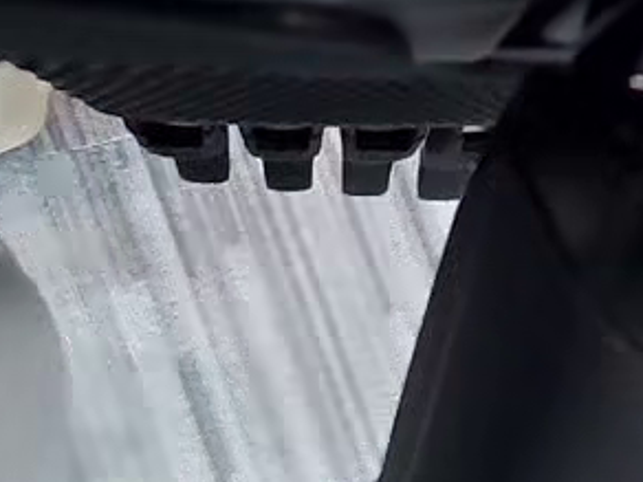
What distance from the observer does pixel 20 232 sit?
611 mm

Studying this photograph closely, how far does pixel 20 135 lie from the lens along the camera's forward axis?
21.55 inches

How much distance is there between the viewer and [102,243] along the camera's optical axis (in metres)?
0.63

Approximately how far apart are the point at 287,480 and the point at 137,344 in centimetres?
20.3

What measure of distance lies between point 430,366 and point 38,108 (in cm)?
51.9

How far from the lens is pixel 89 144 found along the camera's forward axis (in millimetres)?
645

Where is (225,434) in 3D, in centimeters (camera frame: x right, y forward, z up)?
(-9.4, 64.2, -19.2)

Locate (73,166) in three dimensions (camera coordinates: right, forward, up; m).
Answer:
(-0.235, 0.636, 0.070)

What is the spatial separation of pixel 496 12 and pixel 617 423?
1.28 inches

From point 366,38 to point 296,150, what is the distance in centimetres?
6.9

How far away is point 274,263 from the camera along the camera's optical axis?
0.69m

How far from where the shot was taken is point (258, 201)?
694 millimetres

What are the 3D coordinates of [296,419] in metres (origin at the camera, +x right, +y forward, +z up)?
(-0.026, 0.669, -0.185)

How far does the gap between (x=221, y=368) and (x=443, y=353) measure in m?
0.61

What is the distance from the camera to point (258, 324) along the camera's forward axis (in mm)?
672

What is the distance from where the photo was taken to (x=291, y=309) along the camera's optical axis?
688 millimetres

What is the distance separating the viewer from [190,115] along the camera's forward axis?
0.274 ft
